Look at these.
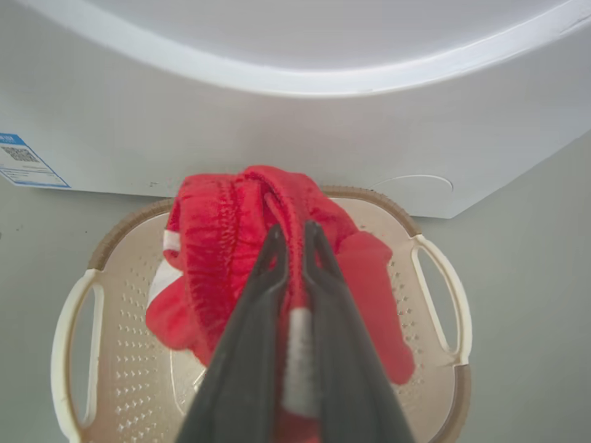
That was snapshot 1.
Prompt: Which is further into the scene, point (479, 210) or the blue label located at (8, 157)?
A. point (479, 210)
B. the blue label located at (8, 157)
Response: A.

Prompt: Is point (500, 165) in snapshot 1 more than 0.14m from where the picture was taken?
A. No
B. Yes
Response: B.

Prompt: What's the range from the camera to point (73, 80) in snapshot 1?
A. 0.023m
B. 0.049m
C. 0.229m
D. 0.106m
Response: C.

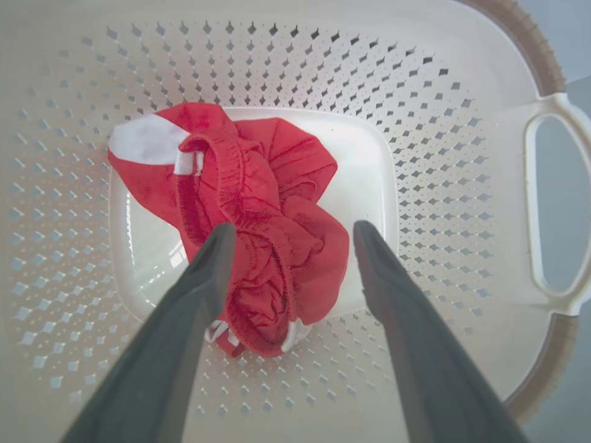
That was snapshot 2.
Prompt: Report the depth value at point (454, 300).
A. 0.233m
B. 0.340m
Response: A.

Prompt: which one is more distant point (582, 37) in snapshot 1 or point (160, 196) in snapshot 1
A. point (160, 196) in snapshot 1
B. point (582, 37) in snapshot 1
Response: A.

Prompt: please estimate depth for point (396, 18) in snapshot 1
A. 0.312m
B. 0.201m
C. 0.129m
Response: B.

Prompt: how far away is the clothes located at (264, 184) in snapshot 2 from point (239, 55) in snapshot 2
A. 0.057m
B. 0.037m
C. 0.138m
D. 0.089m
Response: D.

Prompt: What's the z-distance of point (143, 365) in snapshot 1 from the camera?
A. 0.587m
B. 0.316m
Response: B.

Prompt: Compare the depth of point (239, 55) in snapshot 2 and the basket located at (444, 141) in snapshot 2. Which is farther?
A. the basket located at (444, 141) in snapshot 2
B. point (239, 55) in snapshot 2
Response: A.

